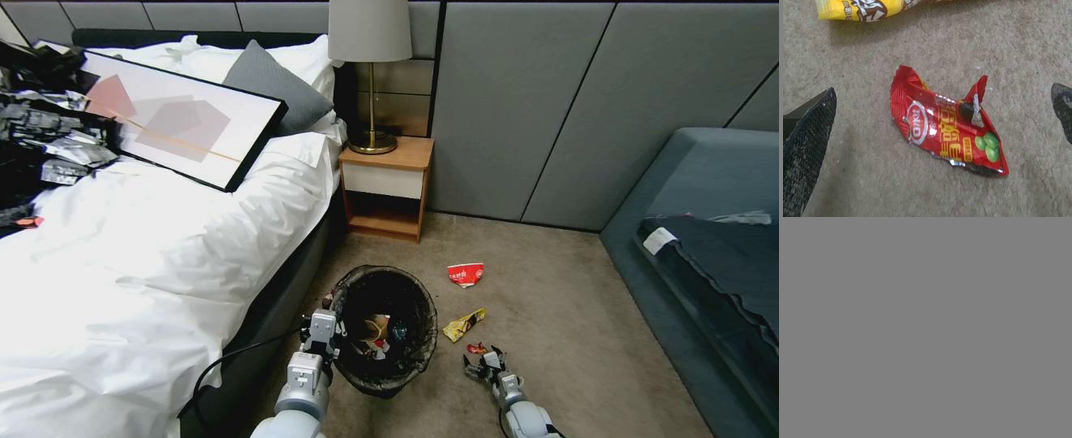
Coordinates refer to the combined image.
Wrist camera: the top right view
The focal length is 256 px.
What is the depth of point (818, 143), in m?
0.106
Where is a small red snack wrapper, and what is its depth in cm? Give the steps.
Position in the image: (947, 130)
Endpoints: (890, 112), (994, 126)
Size in the image = sqrt((994 - 890)**2 + (126 - 112)**2) = 105 px
Actual size ~ 6.0 cm
Distance = focal length * actual size / size in the image = 256 * 6.0 / 105 = 14.6 cm
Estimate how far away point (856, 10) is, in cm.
15.5
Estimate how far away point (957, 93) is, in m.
0.170
